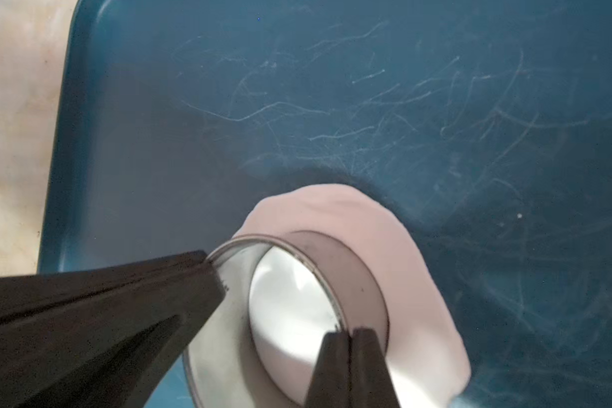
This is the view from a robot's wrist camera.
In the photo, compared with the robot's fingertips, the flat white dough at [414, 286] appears higher.
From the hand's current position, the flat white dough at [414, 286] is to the right.
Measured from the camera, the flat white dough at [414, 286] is 12 cm away.
